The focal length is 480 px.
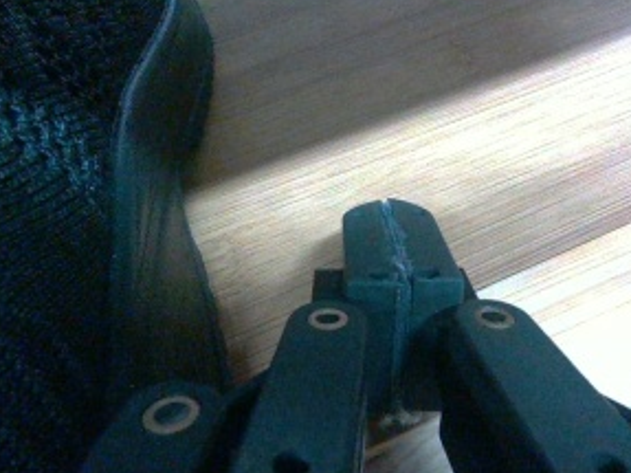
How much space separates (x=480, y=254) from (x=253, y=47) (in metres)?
0.103

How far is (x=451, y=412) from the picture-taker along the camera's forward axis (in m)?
0.071

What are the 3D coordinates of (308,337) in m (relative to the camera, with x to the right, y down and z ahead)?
(-0.001, 0.014, 0.068)

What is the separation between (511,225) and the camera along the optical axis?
0.113 m

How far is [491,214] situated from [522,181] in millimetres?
13

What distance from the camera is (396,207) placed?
95 mm

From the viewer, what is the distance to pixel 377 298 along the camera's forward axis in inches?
2.97

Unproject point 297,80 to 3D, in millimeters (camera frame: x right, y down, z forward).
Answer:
(-5, -49, 149)

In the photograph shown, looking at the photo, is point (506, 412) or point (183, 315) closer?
point (506, 412)

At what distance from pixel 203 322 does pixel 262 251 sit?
2.8 cm

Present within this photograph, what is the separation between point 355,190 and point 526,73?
0.066m

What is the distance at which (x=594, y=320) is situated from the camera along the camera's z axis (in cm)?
9.9

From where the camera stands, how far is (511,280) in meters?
0.106

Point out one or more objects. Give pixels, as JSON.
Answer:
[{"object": "black mesh shoe", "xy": [14, 218]}]

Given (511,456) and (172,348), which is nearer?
(511,456)

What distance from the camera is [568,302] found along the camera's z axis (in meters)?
0.102

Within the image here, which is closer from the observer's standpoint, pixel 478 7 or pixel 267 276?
pixel 267 276

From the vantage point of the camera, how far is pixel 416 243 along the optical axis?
0.084m
